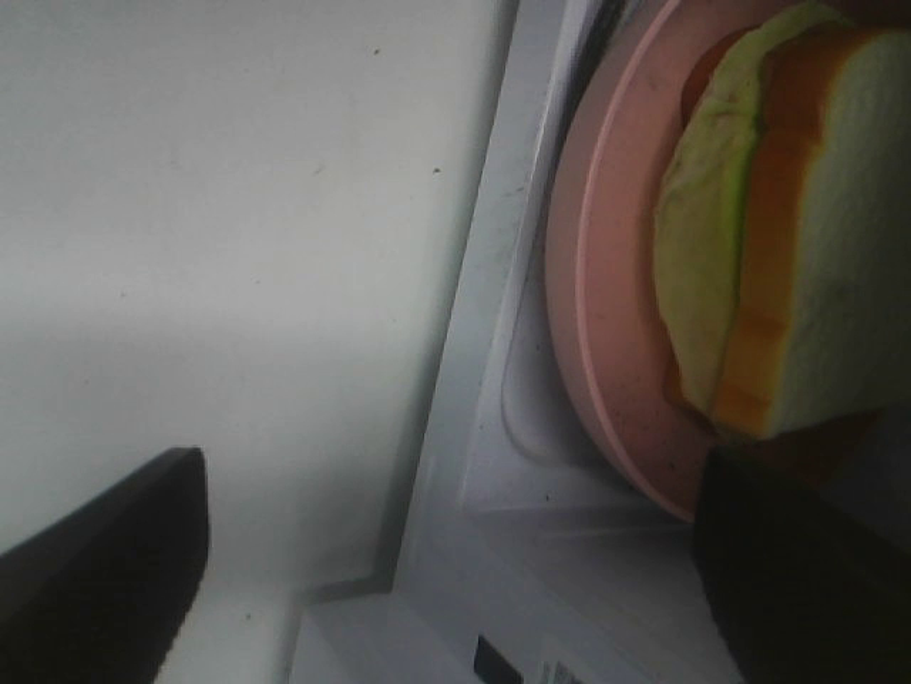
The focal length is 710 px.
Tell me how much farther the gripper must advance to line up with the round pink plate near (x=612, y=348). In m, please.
roughly 0.132 m
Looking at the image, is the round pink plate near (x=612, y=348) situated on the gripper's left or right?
right
